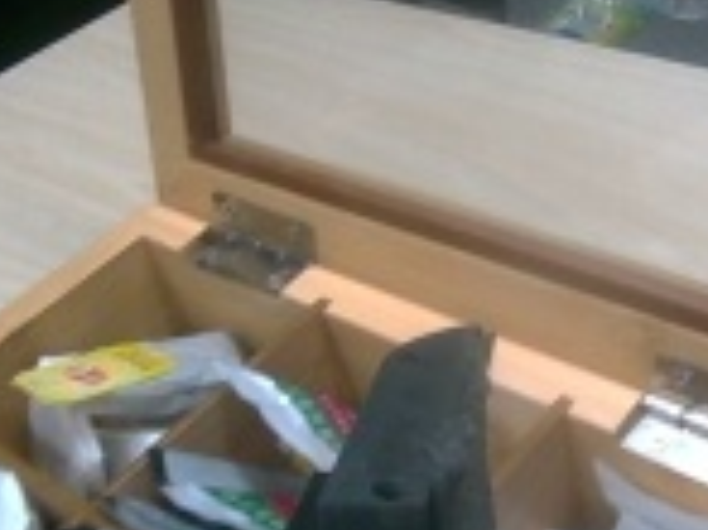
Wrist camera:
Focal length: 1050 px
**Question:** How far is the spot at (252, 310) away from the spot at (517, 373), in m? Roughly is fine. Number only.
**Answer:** 0.08

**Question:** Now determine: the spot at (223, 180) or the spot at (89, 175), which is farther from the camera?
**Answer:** spot at (89, 175)

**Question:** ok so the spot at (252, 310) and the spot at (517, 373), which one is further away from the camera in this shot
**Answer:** spot at (252, 310)

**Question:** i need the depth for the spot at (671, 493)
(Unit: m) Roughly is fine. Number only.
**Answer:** 0.19

